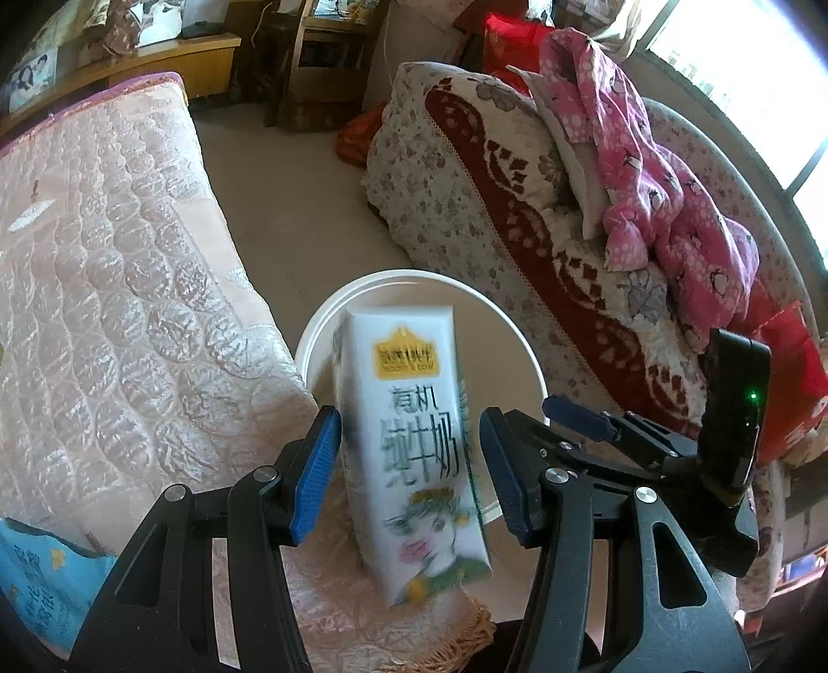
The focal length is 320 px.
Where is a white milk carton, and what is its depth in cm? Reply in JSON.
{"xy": [418, 526], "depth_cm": 9.8}
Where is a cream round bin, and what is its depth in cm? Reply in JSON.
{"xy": [498, 365], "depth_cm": 37.9}
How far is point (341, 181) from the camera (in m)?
0.97
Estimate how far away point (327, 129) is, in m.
1.12
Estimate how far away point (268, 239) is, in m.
0.76
